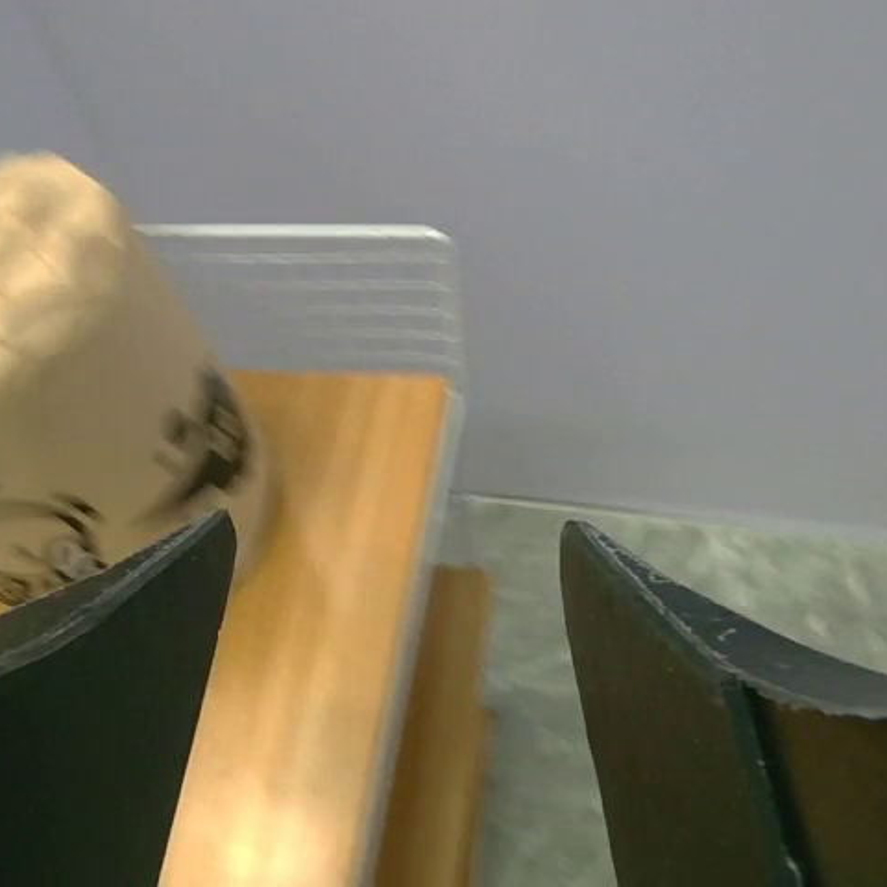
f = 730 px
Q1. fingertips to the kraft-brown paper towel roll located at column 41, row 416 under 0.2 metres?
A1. Yes.

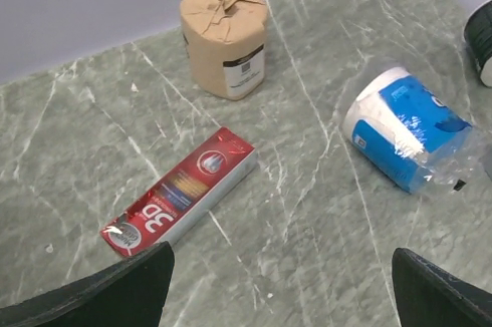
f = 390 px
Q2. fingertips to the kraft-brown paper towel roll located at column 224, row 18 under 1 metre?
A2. Yes.

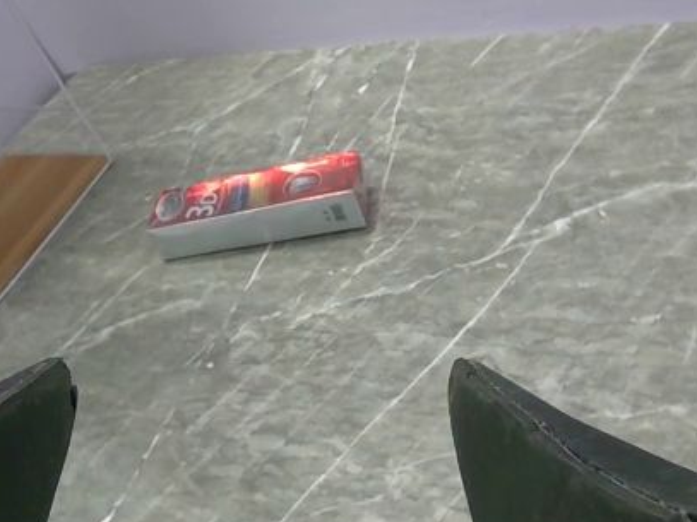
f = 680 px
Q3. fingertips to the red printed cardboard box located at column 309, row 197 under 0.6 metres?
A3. Yes.

